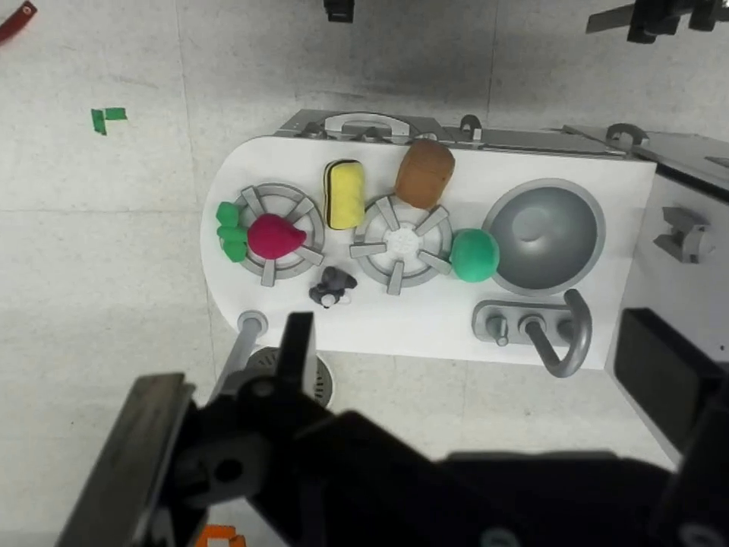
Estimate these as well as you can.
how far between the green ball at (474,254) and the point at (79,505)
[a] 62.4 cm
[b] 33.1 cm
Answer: a
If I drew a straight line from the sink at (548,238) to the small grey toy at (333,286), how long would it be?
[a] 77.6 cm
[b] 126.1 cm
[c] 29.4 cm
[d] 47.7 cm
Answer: c
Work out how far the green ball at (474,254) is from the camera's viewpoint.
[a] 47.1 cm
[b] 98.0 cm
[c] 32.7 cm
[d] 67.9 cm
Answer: d
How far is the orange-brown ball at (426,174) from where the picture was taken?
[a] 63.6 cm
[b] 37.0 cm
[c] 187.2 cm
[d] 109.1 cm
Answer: a
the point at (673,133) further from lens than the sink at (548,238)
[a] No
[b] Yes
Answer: b
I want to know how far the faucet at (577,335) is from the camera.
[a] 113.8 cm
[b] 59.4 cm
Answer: b
